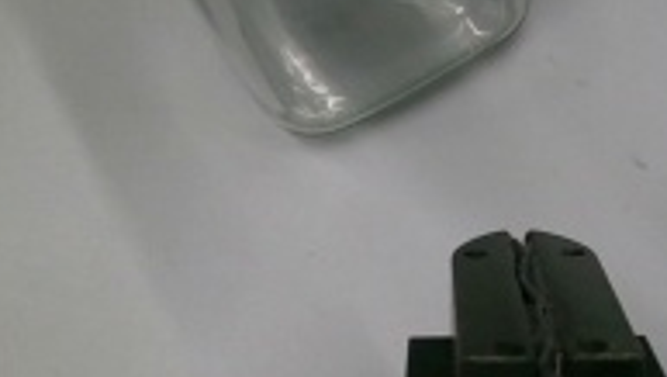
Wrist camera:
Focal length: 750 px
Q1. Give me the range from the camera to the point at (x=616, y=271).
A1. approximately 6.0 inches

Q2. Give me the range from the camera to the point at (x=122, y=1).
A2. approximately 8.7 inches

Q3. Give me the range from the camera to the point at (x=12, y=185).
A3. approximately 7.9 inches

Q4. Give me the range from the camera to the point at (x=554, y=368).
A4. approximately 2.8 inches

